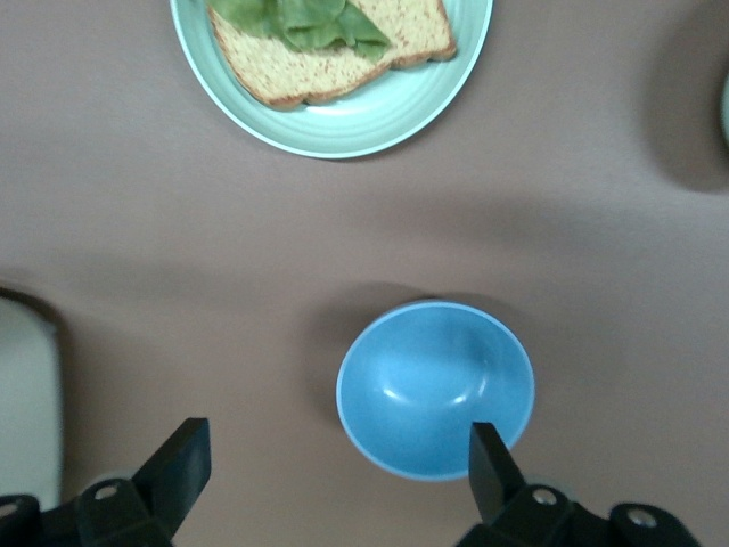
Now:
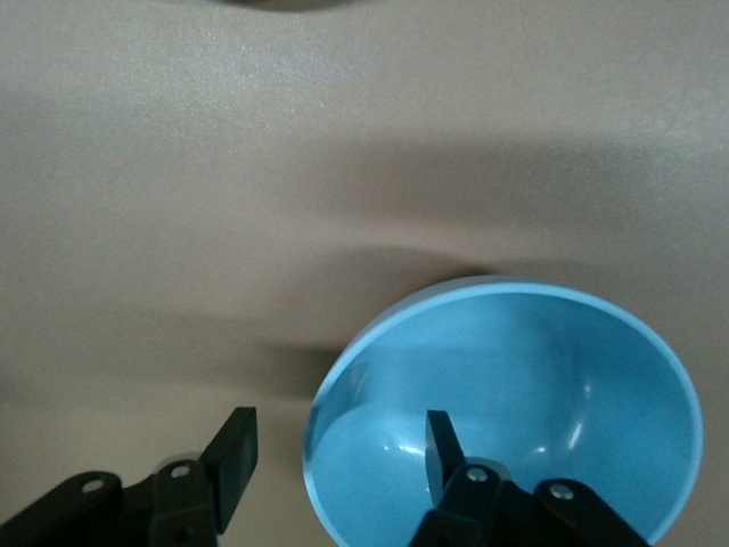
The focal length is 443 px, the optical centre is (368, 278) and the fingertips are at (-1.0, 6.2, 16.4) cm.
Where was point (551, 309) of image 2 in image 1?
[470, 321]
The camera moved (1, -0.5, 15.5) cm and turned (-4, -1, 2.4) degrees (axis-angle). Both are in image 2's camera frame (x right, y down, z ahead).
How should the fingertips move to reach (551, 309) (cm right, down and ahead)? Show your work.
Match in image 1: (470, 321)
Lens distortion: small
Corrected for the turn = (470, 321) rotated by (4, 1, -2.4) degrees = (479, 286)
Parallax in x = 479 - 551 = -72 px
Pixels from centre = 479 - 368 = 111 px
Depth = (focal length * move right - pixels from centre * move ahead) / parallax = (443 * 1 - 111 * 15.5) / (-72) = (443 - 1720.5) / (-72) = -1277.5 / (-72) = 17.7 cm
Right of the camera = (x - centre x) * depth / focal length = (551 - 368) * 17.7 / 443 = 7.3 cm
Down from the camera = (y - centre y) * depth / focal length = (309 - 278) * 17.7 / 443 = 1.2 cm
Offset = (right, down, depth) - fingertips = (7.3, 1.2, 17.7) - (-1.0, 6.2, 16.4) = (8.3, -5.0, 1.3) cm
Between the fingers? no
